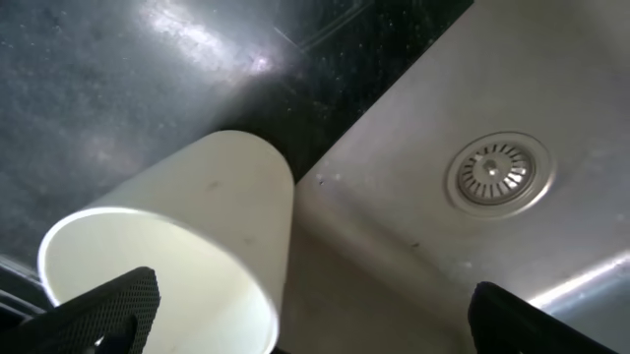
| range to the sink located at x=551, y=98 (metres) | 0.136 |
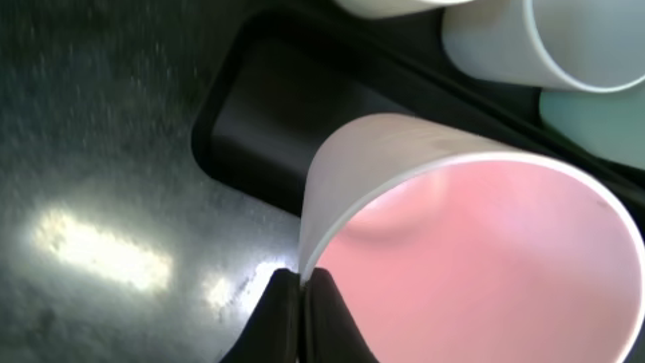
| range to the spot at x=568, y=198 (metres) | 0.116 |
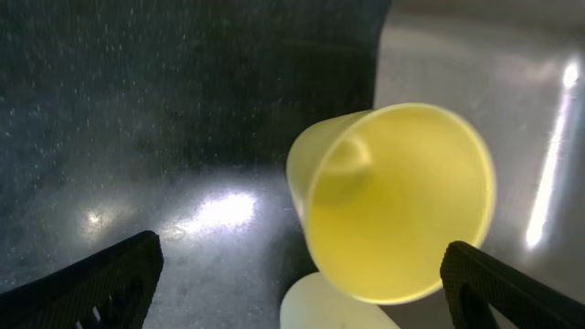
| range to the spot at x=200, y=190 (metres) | 0.172 |
